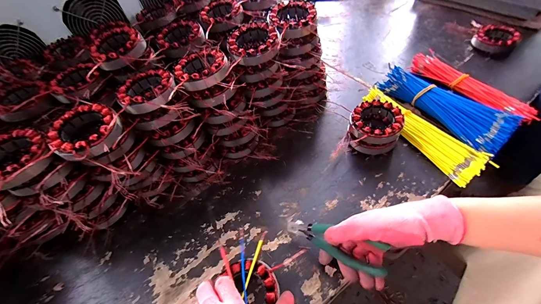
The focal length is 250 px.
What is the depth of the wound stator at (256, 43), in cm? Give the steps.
Opposite edges: (226, 44), (280, 44)
True size ~ 9.1 cm
Size in the image = 280 - 226 = 54 px
Depth = focal length * true size / size in the image = 250 * 9.1 / 54 = 42.1 cm
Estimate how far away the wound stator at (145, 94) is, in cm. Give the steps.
Opposite edges: (117, 100), (174, 81)
True size ~ 9.2 cm
Size in the image = sqrt((174 - 117)**2 + (100 - 81)**2) = 60 px
Depth = focal length * true size / size in the image = 250 * 9.2 / 60 = 38.3 cm
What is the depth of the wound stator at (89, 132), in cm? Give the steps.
Opposite edges: (47, 132), (122, 132)
True size ~ 10.5 cm
Size in the image = 122 - 47 = 75 px
Depth = focal length * true size / size in the image = 250 * 10.5 / 75 = 35.0 cm
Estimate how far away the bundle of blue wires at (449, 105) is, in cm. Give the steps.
Opposite edges: (376, 83), (510, 137)
True size ~ 28.4 cm
Size in the image = sqrt((510 - 376)**2 + (137 - 83)**2) = 144 px
Depth = focal length * true size / size in the image = 250 * 28.4 / 144 = 49.3 cm
